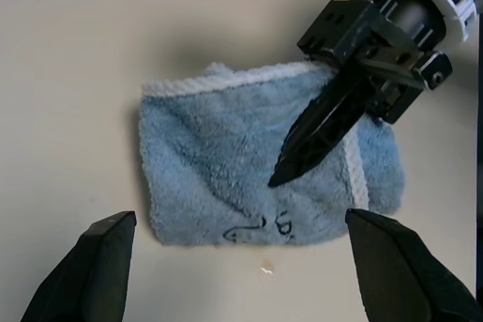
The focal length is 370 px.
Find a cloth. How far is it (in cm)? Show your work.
Position in the image: (215, 128)
Opposite edges: (269, 66), (273, 243)
Size in pixels = √((273 − 269)² + (243 − 66)²) = 177 px
True size ≈ 10.7 cm
Distance from the camera = focal length × true size / size in pixels = 370 × 10.7 / 177 = 22.4 cm
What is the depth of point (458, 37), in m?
0.19
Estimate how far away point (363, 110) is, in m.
0.20
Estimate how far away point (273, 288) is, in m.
0.24
